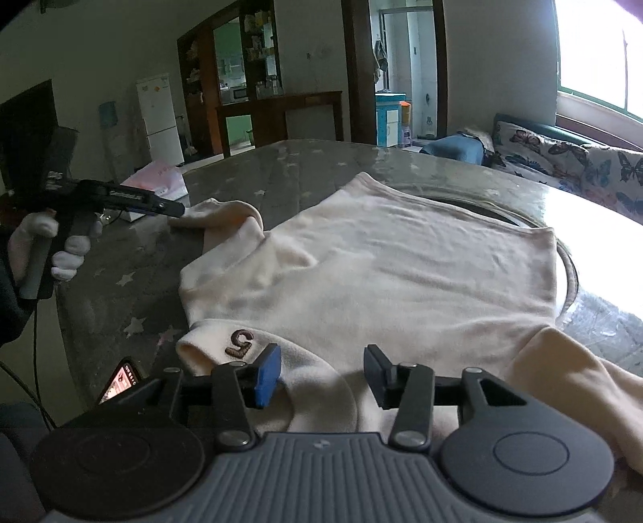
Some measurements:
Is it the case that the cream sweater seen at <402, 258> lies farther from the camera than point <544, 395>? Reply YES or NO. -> YES
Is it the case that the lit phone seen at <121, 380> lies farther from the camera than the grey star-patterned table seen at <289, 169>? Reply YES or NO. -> NO
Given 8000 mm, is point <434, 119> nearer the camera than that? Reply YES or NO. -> YES
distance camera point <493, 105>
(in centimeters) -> 145.8
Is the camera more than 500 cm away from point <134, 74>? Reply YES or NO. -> NO
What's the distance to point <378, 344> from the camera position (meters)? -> 0.184
